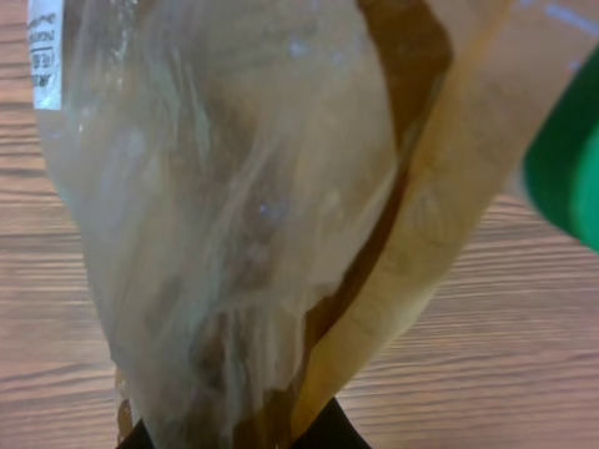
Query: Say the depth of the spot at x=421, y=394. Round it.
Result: Around 11 inches
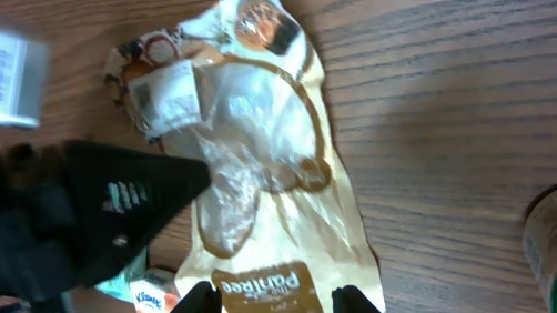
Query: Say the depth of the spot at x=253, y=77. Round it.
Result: Around 9 inches
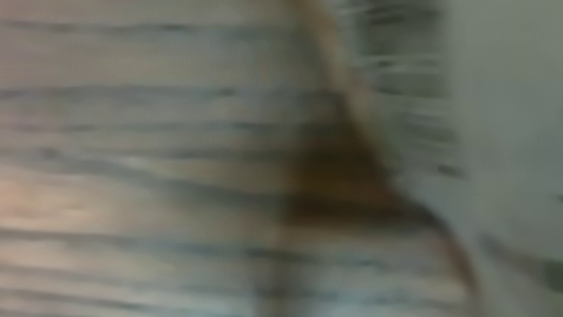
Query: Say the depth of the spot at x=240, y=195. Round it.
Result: Around 4 inches
